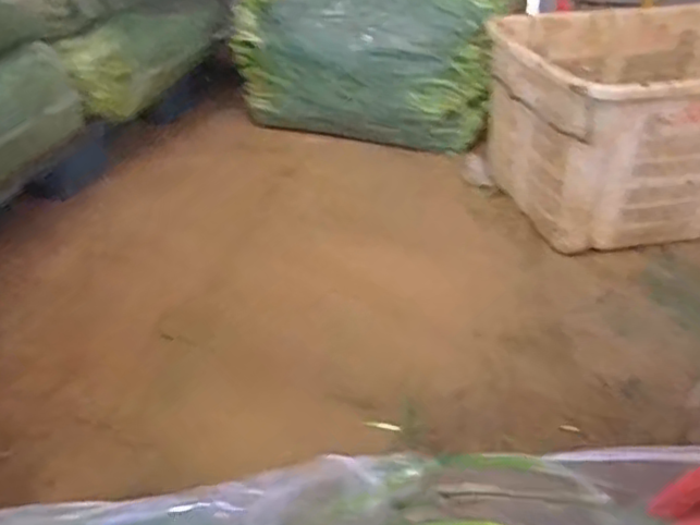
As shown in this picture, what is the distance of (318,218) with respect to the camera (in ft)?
5.018

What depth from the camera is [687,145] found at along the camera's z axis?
50.53 inches

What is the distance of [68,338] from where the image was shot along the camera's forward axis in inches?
47.22

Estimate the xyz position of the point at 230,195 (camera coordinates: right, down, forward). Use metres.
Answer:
(-0.261, -0.146, 1.616)

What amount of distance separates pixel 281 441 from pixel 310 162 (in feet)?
2.703

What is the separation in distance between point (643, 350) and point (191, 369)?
70.2 cm

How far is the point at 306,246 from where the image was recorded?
4.721ft

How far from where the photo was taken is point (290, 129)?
1.777 meters

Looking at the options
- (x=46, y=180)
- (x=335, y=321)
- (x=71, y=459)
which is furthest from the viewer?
(x=46, y=180)

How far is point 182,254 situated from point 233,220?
14.3 centimetres

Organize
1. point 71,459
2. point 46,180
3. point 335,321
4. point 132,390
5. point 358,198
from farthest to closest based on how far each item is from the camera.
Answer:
1. point 358,198
2. point 46,180
3. point 335,321
4. point 132,390
5. point 71,459

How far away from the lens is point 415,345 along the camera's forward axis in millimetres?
1194

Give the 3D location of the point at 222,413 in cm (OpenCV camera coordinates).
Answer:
(-17.9, 21.2, 104.0)

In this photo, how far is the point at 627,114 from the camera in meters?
1.186

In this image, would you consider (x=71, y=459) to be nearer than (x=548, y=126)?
Yes

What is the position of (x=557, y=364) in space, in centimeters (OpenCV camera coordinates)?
(32.3, 15.8, 114.4)

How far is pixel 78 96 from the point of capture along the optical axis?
1.410m

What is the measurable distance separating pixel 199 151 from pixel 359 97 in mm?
393

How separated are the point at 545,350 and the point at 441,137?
69.6cm

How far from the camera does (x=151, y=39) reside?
5.032ft

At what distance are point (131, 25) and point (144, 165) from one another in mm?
320

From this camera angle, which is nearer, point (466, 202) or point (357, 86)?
point (466, 202)
